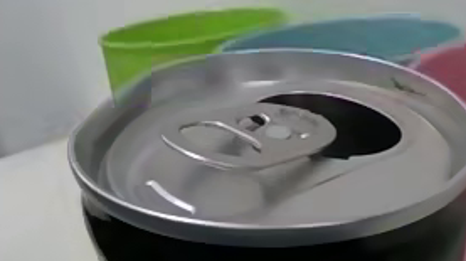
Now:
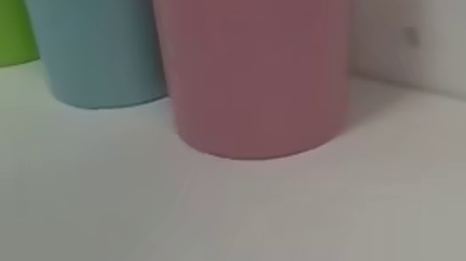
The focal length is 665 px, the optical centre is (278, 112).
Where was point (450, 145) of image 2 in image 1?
out of view
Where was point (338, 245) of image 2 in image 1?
out of view
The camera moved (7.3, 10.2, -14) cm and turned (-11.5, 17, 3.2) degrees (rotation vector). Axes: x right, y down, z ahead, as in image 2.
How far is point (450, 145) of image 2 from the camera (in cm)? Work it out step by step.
In image 1: out of view, so can't triangulate
Depth ~ 51.5 cm
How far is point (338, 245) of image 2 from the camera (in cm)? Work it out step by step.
In image 1: out of view, so can't triangulate
Depth ~ 41.9 cm
